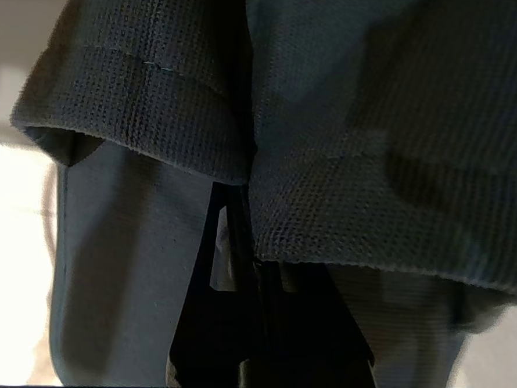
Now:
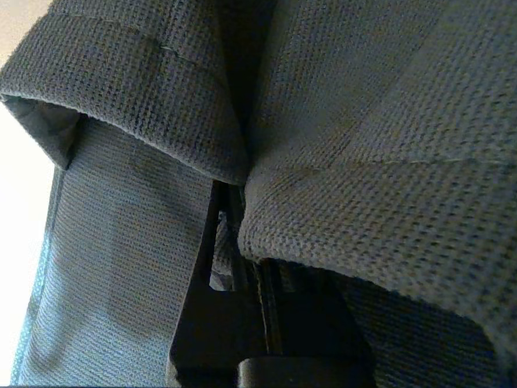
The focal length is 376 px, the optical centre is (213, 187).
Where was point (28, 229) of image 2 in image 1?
out of view
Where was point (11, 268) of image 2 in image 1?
out of view
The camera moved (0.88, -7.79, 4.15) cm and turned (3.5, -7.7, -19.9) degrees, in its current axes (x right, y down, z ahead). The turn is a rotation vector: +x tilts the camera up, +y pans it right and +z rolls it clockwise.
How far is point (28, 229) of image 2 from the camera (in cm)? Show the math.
In image 1: out of view, so can't triangulate
Depth ≈ 24.0 cm
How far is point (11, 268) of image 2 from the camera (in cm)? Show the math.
In image 1: out of view, so can't triangulate
Depth ≈ 24.5 cm
